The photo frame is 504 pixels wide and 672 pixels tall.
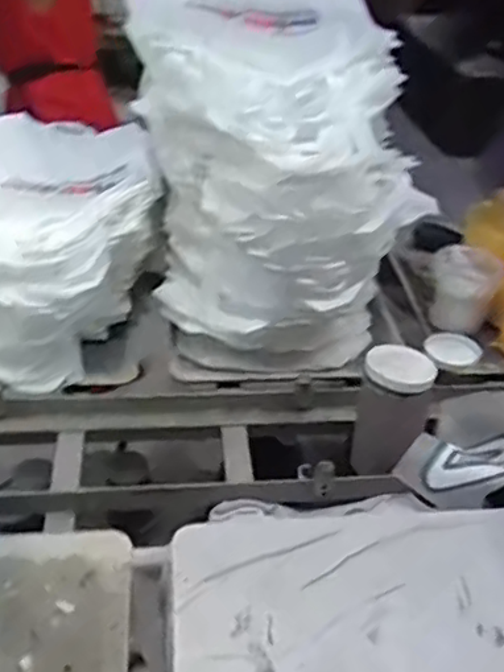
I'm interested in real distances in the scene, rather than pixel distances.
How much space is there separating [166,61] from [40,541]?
0.710 metres

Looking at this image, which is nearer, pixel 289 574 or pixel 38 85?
pixel 289 574

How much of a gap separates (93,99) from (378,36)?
2.717ft

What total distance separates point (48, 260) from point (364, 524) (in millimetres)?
561

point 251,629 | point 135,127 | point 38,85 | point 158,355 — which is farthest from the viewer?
point 38,85

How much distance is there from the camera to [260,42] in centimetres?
128.9

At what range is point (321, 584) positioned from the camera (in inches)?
35.19

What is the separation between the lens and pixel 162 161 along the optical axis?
1290mm

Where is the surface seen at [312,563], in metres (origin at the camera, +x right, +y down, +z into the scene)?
(0.076, 0.288, 0.947)

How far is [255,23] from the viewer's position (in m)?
1.308

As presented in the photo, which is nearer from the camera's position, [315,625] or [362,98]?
[315,625]

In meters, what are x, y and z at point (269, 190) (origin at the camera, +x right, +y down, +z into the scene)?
(0.024, -0.190, 1.036)

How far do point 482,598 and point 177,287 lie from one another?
2.118 ft

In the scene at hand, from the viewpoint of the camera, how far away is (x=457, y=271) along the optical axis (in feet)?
4.332

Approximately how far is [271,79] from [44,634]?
806mm

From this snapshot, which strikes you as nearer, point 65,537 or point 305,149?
point 65,537

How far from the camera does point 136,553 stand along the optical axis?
0.981 m

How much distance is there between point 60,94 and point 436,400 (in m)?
1.146

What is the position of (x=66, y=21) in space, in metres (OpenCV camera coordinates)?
(-0.416, -0.703, 1.819)

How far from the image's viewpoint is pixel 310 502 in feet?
3.344

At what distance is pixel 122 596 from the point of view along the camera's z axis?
88.7cm

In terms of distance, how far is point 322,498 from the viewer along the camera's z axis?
3.334 feet

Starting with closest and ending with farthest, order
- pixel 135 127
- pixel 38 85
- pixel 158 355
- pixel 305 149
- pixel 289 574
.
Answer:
pixel 289 574 < pixel 305 149 < pixel 158 355 < pixel 135 127 < pixel 38 85
